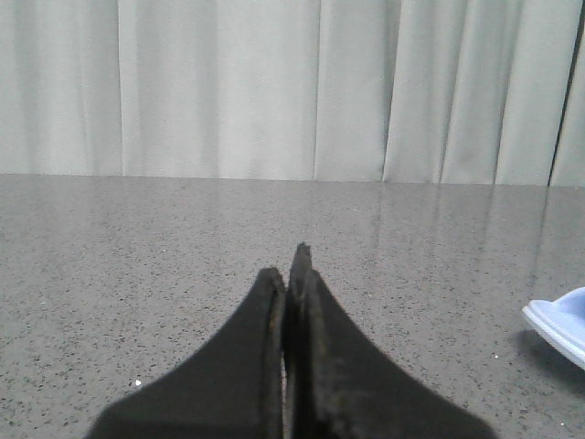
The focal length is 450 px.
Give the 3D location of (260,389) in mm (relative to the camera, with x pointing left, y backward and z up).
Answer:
(5, -64, -27)

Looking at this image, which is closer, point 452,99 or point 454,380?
point 454,380

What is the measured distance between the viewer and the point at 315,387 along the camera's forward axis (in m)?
0.071

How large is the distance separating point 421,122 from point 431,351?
512mm

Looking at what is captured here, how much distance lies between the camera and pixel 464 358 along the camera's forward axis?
293 millimetres

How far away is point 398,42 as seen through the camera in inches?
27.54

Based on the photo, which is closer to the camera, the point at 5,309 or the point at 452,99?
the point at 5,309

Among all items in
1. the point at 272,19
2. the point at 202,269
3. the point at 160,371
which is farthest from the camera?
the point at 272,19

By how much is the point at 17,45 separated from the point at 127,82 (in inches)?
6.54

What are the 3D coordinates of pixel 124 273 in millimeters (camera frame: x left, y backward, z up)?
(150, -402, -66)

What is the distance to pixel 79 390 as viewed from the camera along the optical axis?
0.253 metres

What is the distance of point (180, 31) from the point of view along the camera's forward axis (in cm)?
68.6

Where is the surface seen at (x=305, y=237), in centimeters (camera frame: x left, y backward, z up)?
(-1.4, -50.3, -4.3)

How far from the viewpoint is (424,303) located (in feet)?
1.192

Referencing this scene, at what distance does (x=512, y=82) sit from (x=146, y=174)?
626 mm

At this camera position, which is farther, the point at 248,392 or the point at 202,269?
the point at 202,269

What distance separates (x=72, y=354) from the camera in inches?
11.20

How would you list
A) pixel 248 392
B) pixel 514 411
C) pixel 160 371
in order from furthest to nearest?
pixel 160 371 > pixel 514 411 > pixel 248 392

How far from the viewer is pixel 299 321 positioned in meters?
0.108

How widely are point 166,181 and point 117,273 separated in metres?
0.348

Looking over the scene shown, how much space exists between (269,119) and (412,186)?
265 millimetres

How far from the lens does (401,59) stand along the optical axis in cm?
70.4

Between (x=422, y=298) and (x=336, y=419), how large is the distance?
33.1 centimetres
